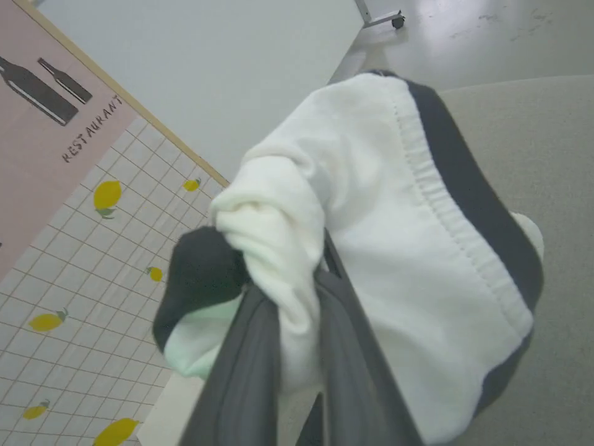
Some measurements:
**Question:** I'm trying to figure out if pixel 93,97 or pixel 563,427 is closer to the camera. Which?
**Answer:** Pixel 563,427.

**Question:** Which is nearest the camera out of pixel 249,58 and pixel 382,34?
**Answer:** Pixel 249,58.

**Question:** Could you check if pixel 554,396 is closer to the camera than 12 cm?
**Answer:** No.

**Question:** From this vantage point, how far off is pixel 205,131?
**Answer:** About 99.0 cm.

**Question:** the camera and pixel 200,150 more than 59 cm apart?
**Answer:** Yes.

